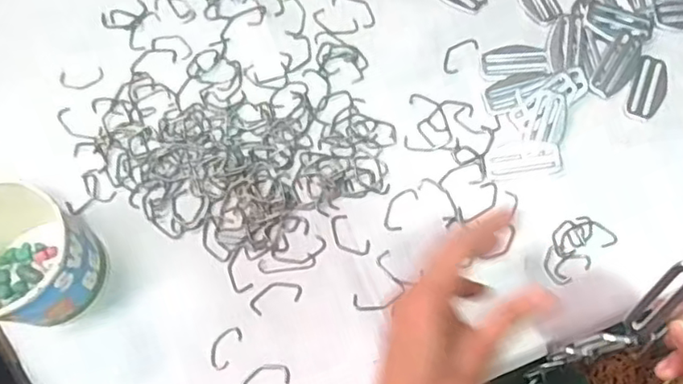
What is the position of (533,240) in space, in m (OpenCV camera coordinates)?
(0.150, 0.038, 0.448)

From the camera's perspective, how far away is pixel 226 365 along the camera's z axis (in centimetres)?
44.5

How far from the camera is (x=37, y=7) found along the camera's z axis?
0.579 m

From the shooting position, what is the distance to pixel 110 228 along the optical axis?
49.9 centimetres

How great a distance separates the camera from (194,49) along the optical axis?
549 millimetres

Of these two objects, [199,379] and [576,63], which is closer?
[199,379]

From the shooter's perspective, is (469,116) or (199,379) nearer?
(199,379)

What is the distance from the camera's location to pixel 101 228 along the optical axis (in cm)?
50.1

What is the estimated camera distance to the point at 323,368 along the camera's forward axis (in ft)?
1.424

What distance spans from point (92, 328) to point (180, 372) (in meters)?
0.076

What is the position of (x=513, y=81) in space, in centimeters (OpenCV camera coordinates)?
(14.5, -9.1, 49.9)

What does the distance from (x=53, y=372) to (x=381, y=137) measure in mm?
302

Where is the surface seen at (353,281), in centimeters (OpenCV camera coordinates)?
(1.1, 6.9, 45.7)

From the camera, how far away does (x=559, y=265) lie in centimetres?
43.9

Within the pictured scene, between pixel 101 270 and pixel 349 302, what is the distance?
0.193 metres

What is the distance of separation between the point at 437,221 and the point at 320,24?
0.669 feet

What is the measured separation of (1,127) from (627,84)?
51.7 cm

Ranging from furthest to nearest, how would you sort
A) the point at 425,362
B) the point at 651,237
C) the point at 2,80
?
the point at 2,80, the point at 651,237, the point at 425,362

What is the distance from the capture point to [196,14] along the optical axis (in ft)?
1.848

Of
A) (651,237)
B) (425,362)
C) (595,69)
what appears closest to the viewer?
(425,362)

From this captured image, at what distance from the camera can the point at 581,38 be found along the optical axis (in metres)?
0.503

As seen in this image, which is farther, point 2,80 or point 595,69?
point 2,80

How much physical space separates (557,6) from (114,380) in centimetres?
46.7
